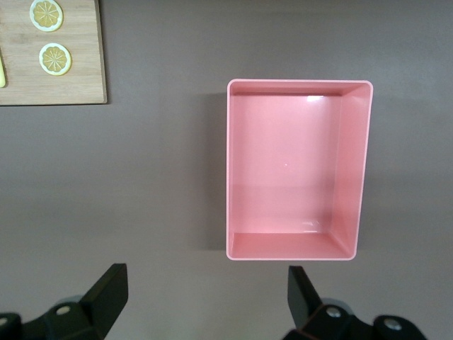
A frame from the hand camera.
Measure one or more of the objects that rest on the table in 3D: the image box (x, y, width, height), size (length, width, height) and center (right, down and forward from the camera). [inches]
- pink plastic bin: [226, 79, 147, 181]; [12.7, 9.4, 3.7]; [4.8, 0.0, 20.6] in

